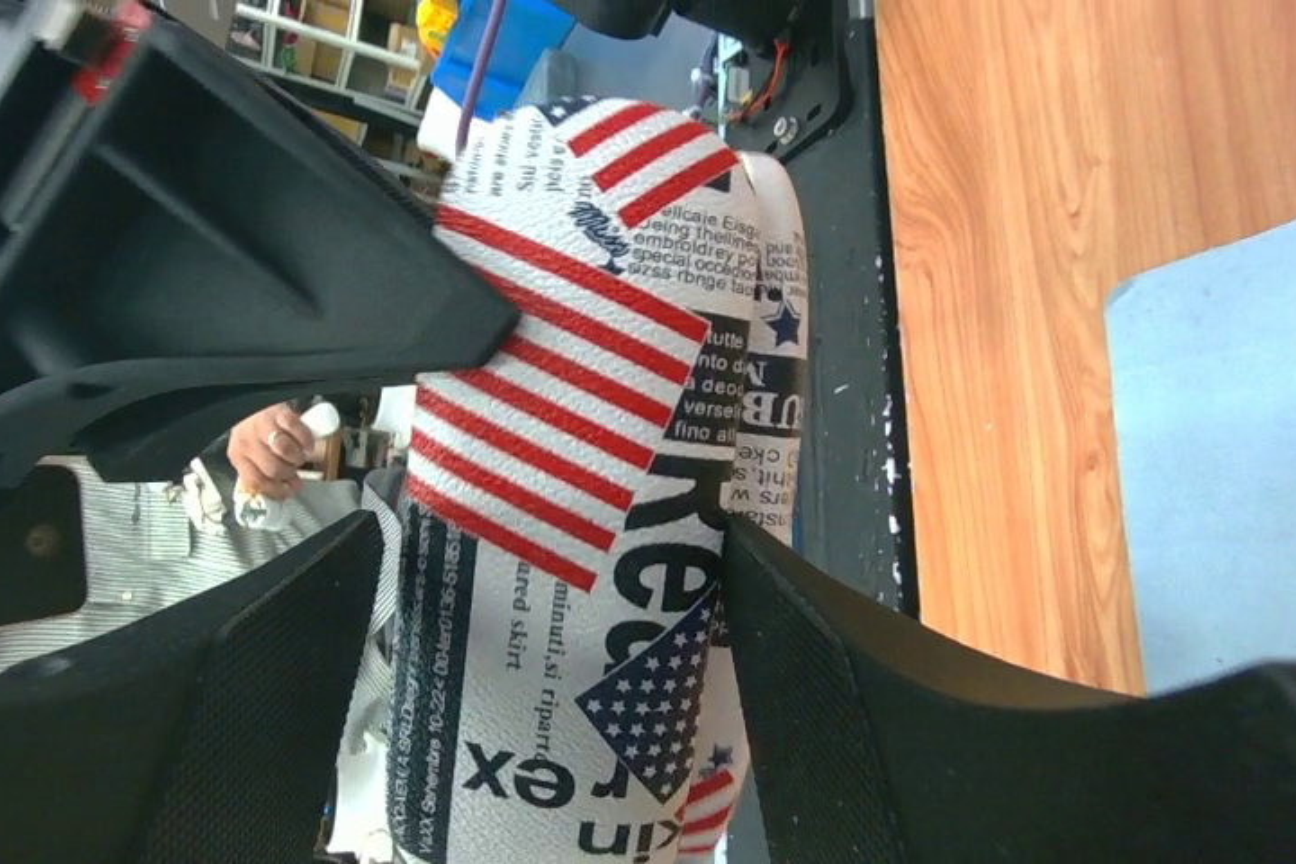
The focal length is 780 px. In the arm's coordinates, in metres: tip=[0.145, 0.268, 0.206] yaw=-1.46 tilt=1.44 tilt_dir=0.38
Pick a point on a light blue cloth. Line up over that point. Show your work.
Light blue cloth: at (1228, 452)
Where the gripper would land: (1145, 608)
Offset right in the image ≈ 0.033 m
Offset up in the image ≈ 0.038 m
Image right, in the arm's axes = (cos(yaw), sin(yaw)) = (cos(-1.46), sin(-1.46)) = (0.111, -0.994)
Image up, in the arm's axes = (-sin(yaw), cos(yaw)) = (0.994, 0.111)
Move = offset right * image right + offset up * image up = 0.033 * (0.111, -0.994) + 0.038 * (0.994, 0.111) = (0.041, -0.029) m
Goal = tip + move = (0.145, 0.268) + (0.041, -0.029) = (0.186, 0.239) m
Distance to move = sqrt(0.041^2 + (-0.029)^2) = 0.050 m
Lined up to begin with (within 0.02 m)? 0.050 >= 0.02, so no
